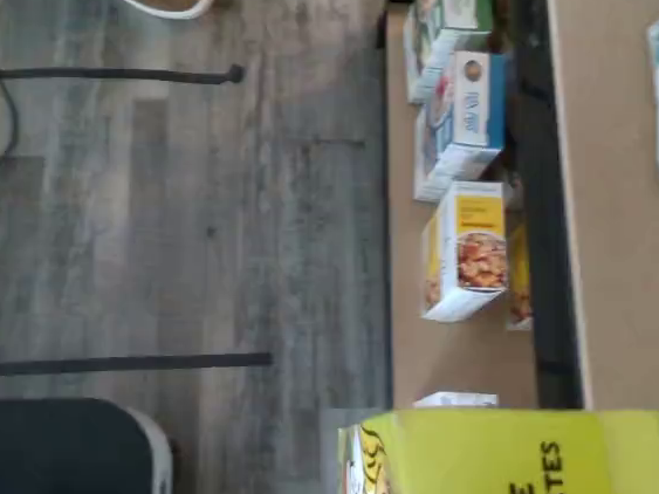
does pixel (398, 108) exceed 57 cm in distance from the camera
Yes.
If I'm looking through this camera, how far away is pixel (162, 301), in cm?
It's about 106.2 cm away.
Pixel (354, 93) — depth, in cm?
Around 117.9 cm.
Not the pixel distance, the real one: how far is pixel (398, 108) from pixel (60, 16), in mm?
Close to 587 mm.
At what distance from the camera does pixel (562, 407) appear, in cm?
About 35.3 cm.
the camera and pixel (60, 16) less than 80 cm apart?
No.
